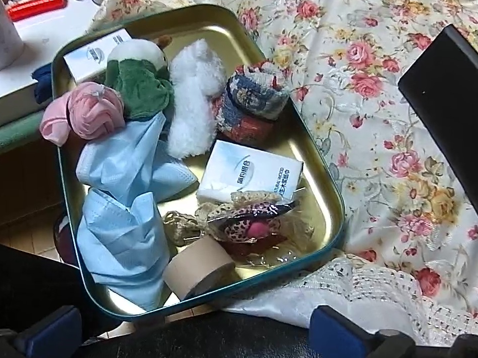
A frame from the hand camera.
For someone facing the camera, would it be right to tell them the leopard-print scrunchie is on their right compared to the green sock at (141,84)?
No
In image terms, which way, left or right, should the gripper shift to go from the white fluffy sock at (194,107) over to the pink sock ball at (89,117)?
Left
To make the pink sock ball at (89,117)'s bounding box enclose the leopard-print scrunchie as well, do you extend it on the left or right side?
Right
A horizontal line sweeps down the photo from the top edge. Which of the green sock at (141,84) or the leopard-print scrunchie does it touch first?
The green sock
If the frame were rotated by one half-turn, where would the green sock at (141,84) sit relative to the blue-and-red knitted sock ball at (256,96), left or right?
Right
